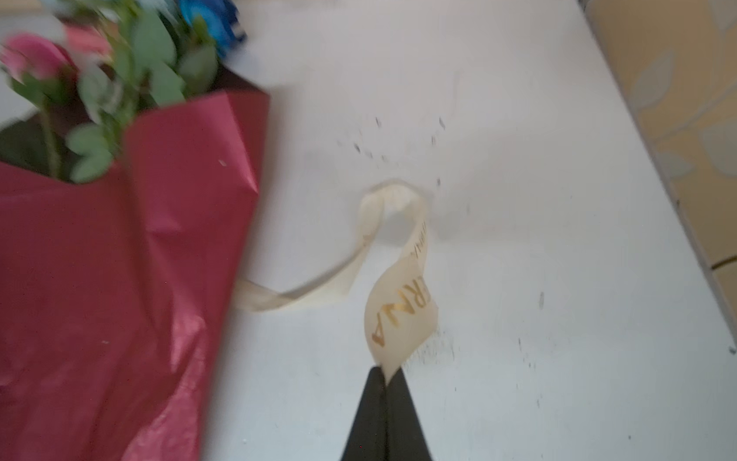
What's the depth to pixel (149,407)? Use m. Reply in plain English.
0.213 m.

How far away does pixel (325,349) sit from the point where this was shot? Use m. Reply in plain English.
Close to 0.256 m.

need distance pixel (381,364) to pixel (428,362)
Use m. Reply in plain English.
roughly 0.168 m

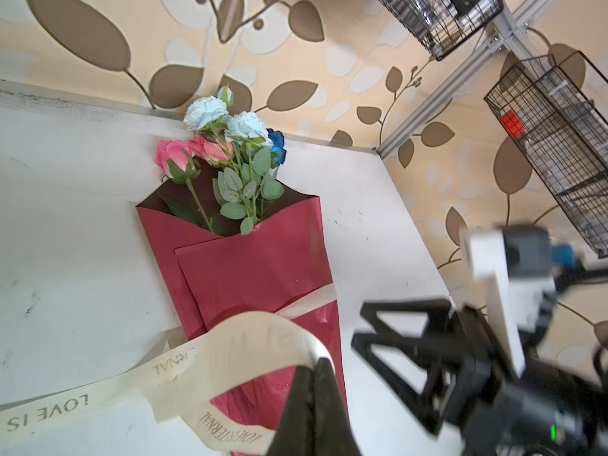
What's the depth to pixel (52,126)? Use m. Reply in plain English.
0.352 m.

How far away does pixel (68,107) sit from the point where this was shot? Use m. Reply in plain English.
Close to 0.375 m.

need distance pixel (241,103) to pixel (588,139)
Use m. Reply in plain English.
roughly 0.672 m

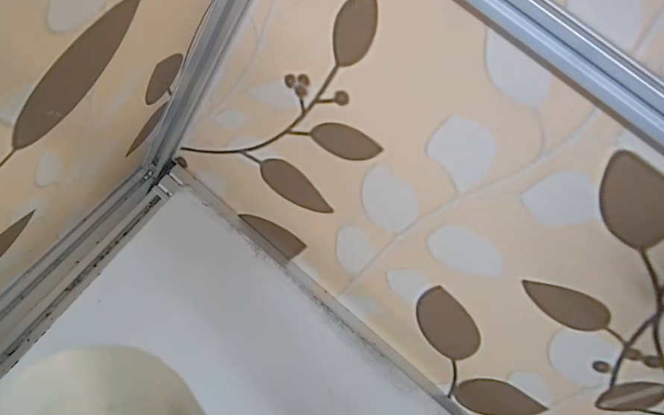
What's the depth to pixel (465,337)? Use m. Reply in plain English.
0.746 m.

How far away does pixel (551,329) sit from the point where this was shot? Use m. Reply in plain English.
Close to 0.692 m.

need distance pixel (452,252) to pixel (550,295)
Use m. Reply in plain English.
roughly 0.104 m

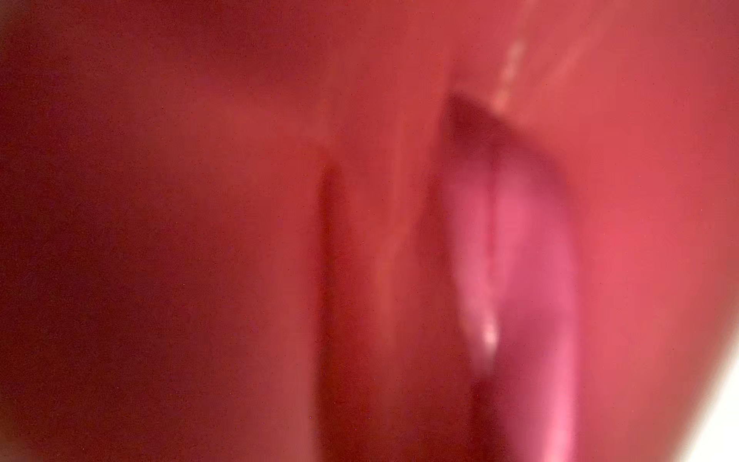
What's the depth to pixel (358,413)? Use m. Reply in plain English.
0.069 m.

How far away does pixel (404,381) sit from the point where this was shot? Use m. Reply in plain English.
Close to 0.083 m.

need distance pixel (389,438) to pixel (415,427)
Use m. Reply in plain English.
roughly 0.024 m

